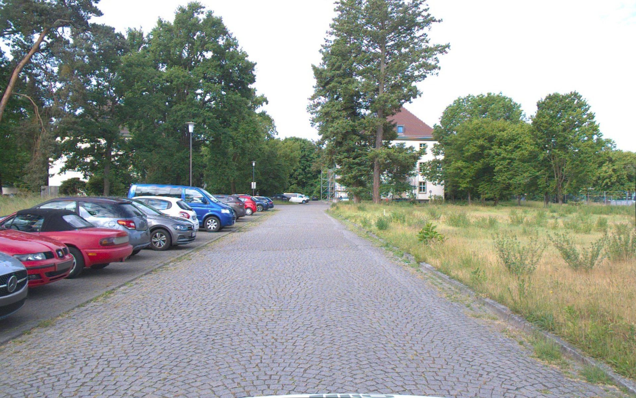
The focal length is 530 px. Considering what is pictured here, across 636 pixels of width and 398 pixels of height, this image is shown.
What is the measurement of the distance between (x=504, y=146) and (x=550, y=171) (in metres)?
17.4

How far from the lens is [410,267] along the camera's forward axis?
1242cm

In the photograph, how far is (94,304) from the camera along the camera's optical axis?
320 inches

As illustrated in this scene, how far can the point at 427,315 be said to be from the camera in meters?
7.10

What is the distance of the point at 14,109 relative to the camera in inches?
2002

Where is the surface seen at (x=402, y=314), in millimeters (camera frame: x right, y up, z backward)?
(1063, -1509, -7121)

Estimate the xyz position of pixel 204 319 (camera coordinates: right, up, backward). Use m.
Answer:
(-1.48, -1.46, -6.65)

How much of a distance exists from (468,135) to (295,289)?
6593 cm

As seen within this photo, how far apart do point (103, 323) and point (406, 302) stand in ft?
13.7

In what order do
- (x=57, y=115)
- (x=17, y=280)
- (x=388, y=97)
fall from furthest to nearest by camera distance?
(x=388, y=97), (x=57, y=115), (x=17, y=280)

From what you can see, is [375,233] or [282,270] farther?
[375,233]

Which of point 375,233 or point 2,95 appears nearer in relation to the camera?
point 375,233

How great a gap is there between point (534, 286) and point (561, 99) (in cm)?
5146

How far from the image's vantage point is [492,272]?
9.55 m

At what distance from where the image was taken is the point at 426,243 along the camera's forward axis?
48.7 ft

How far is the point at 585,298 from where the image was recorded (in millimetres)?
7512

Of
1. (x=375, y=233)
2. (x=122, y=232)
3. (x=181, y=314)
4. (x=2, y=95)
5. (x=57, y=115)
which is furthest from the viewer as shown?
(x=2, y=95)

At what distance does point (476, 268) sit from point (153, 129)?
6887 centimetres

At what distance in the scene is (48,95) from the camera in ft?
161

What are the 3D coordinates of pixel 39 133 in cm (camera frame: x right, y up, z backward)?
(-2476, 517, -4661)

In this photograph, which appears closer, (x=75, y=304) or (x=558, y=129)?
(x=75, y=304)

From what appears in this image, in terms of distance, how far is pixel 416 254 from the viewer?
12.8m

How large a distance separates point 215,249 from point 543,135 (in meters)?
45.1
